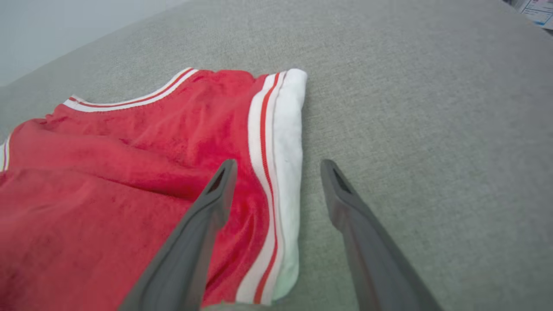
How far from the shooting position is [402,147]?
137mm

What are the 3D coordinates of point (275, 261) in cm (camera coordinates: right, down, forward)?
(0.0, 5.9, 11.4)

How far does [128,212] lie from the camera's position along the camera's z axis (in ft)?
0.452

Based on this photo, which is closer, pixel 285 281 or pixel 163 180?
pixel 285 281

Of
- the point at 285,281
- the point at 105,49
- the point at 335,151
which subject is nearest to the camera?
the point at 285,281

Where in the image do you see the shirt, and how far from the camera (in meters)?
[108,172], 0.157 meters

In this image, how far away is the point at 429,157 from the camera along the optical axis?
5.13 inches

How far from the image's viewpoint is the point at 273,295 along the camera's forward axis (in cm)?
11.0

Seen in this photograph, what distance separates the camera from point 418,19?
189 millimetres

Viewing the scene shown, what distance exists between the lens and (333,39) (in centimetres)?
19.3

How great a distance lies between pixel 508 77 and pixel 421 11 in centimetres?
9.8

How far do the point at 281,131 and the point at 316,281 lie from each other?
0.301 feet

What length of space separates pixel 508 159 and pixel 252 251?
161 mm

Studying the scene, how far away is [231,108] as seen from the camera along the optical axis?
0.511 ft

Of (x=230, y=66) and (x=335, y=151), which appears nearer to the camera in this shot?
(x=335, y=151)

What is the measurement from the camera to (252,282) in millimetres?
112

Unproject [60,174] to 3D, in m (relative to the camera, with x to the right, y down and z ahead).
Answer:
(-0.171, 0.017, 0.159)

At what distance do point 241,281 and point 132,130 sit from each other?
156 millimetres
